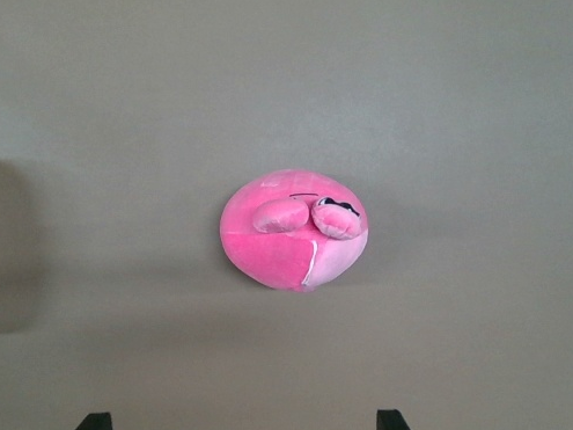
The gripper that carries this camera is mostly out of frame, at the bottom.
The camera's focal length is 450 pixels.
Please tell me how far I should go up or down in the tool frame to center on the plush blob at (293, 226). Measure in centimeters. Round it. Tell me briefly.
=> Go 6 cm up.
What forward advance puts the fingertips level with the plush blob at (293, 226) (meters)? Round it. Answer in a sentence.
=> Only counting the approach direction, the plush blob at (293, 226) is forward of the fingertip plane by 0.31 m.
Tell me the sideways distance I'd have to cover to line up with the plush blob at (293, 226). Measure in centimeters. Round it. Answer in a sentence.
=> In the left-right direction, the plush blob at (293, 226) is displaced from the claw by 3 cm to the right.
